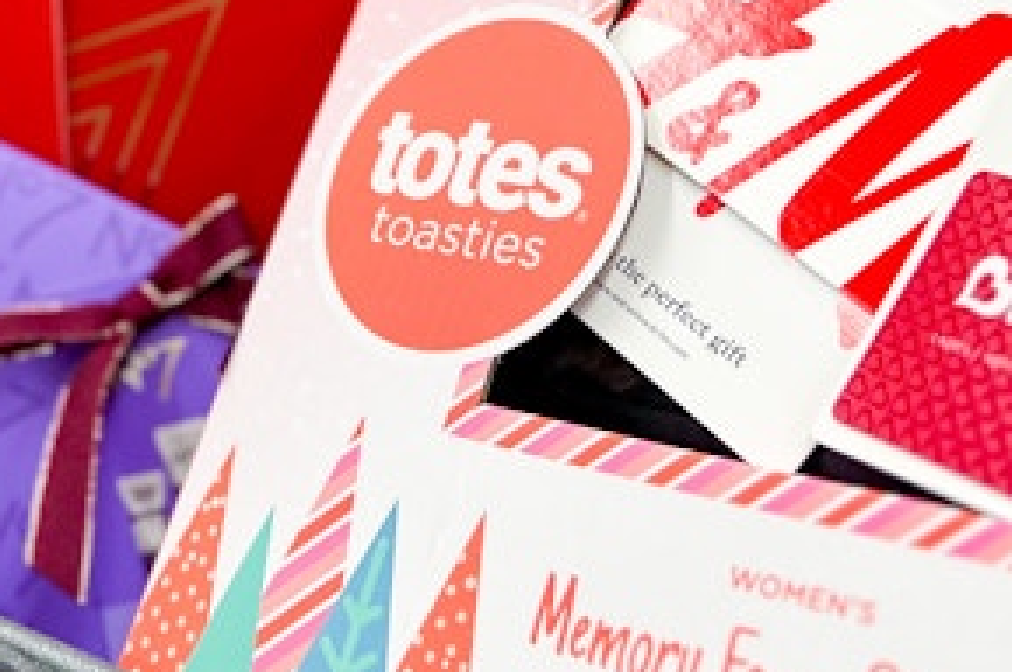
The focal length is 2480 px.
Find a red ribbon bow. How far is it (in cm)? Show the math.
Pixel: (89, 386)
Edges: (26, 558), (222, 194)
Apparent span = sqrt((222 - 26)^2 + (558 - 194)^2) = 413 px
Actual span ≈ 10.1 cm
Depth = focal length * actual span / apparent span = 2480 * 10.1 / 413 = 60.6 cm
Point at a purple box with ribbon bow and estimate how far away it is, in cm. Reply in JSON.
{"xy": [29, 393], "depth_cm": 62.5}
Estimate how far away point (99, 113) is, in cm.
64.3
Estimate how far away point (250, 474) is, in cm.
52.4
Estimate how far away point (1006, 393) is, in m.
0.463
